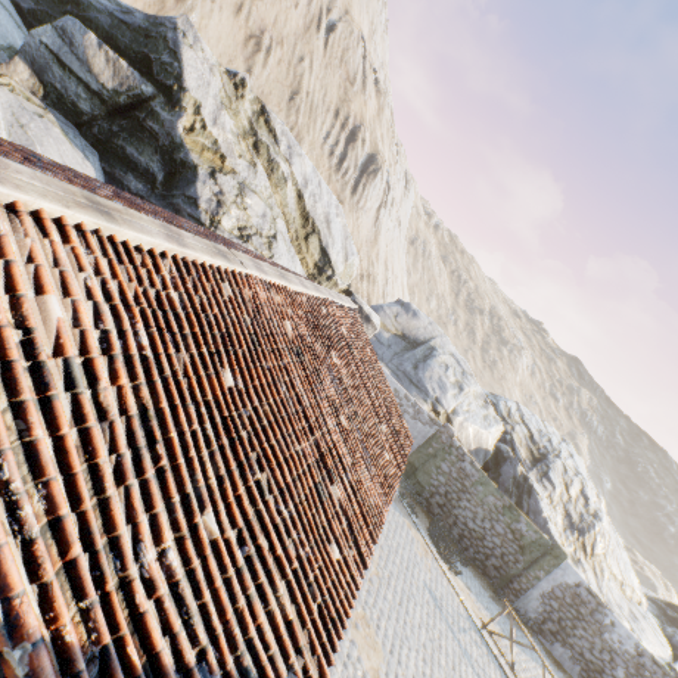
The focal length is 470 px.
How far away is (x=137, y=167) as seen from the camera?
14605 mm

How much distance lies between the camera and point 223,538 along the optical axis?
3759 mm

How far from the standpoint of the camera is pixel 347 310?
12.6 m

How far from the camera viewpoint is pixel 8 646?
6.86ft

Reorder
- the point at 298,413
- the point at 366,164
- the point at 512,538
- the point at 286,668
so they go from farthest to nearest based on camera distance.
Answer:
the point at 366,164 > the point at 512,538 > the point at 298,413 > the point at 286,668

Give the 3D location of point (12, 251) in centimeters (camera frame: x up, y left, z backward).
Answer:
(54, 198, -283)

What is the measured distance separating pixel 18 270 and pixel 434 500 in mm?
20394

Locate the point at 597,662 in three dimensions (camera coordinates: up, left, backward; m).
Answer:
(-12.68, -10.21, -19.48)

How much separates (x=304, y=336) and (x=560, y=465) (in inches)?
1049

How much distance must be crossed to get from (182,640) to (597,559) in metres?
30.2

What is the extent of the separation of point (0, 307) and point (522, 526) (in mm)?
21369

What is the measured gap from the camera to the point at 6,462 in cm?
233

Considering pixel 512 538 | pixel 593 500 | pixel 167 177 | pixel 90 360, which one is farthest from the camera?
pixel 593 500

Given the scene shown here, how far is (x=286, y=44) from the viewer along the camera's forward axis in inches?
1592

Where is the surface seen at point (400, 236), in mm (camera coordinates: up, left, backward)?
(13787, -8155, -61979)

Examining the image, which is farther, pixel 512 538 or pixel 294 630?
pixel 512 538

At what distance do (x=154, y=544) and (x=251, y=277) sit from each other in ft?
13.6

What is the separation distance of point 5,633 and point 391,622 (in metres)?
11.9

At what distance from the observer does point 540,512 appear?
2236cm

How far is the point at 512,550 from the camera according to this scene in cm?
2017

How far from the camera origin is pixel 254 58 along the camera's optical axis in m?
36.3

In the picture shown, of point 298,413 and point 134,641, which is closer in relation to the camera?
point 134,641

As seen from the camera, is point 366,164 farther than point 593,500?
Yes
